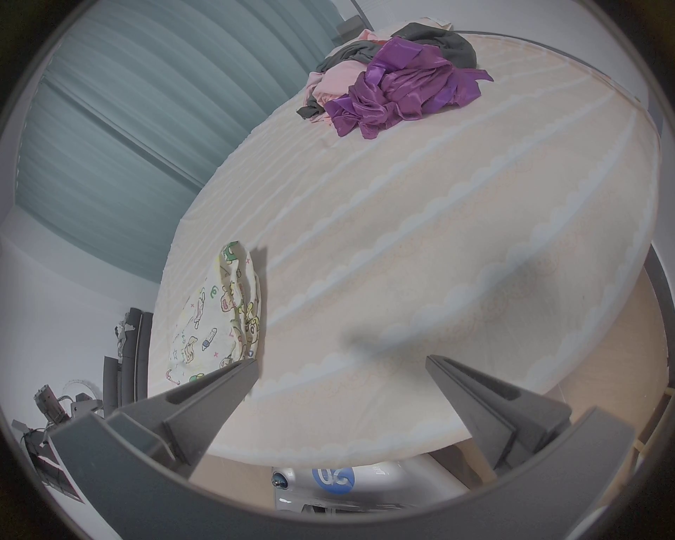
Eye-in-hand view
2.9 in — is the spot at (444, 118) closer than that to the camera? no
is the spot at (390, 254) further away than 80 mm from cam yes
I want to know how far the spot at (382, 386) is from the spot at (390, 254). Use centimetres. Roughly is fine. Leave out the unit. 11
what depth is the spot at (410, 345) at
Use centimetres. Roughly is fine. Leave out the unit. 12
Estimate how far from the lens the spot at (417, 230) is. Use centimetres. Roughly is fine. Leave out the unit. 15
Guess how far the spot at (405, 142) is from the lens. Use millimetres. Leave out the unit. 201
